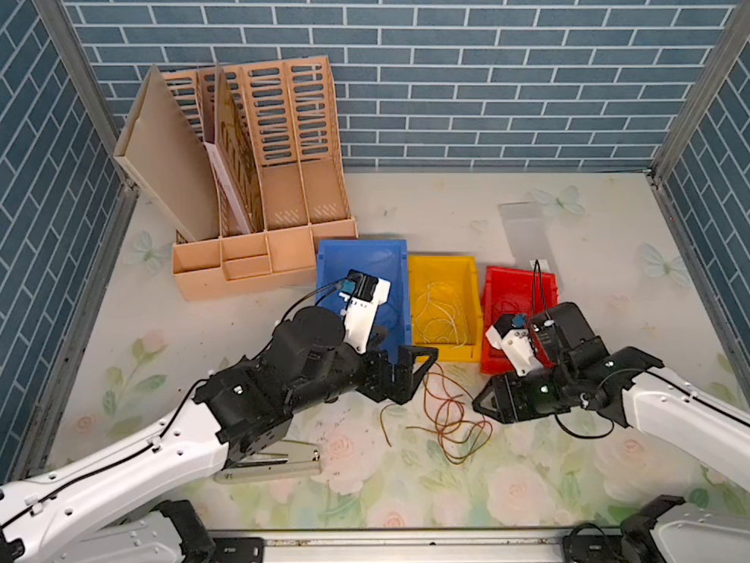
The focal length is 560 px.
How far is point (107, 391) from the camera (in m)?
0.914
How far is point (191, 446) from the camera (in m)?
0.509
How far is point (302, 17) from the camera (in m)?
0.990
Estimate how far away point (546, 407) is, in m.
0.738
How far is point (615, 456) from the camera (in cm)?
85.6
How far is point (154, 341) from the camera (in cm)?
97.3
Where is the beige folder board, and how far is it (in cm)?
(159, 140), 99.0 cm
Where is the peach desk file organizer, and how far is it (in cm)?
(284, 114), 111.9 cm
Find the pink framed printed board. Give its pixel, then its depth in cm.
(228, 153), 90.6 cm
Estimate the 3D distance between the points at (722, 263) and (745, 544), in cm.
67.3
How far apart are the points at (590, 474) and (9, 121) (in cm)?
104.1
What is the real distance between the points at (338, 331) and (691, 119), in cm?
95.7
